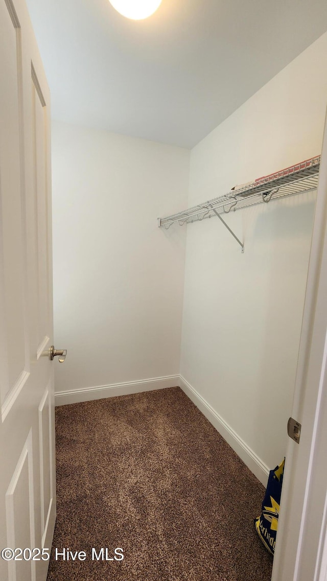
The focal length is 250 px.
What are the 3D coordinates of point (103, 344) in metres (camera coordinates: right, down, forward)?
(-0.57, 0.52, 2.37)

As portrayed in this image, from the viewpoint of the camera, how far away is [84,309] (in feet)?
7.41

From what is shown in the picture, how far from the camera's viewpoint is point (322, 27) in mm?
1133

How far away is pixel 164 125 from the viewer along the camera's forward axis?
6.59 ft

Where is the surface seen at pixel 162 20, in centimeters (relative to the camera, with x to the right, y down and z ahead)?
(0, -125, 114)

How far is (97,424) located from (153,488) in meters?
0.74

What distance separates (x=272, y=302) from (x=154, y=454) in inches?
52.5

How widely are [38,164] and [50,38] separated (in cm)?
95

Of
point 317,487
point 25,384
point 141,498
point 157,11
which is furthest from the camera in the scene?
point 141,498

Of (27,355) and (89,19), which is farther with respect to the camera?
(89,19)

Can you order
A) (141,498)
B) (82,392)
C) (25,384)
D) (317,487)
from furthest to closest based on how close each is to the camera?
(82,392) > (141,498) > (25,384) > (317,487)

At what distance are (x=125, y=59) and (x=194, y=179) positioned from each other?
1126 mm

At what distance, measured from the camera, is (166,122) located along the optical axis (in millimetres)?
1957

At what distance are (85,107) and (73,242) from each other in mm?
1012

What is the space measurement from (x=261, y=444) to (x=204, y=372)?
2.47 ft

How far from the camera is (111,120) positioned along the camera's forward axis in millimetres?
1973

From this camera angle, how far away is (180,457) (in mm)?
1729

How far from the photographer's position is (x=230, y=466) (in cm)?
166

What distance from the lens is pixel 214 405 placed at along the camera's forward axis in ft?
6.78

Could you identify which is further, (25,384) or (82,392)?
(82,392)

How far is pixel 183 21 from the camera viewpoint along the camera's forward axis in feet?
3.78

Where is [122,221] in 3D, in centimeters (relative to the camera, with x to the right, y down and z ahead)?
(-38, -64, 227)
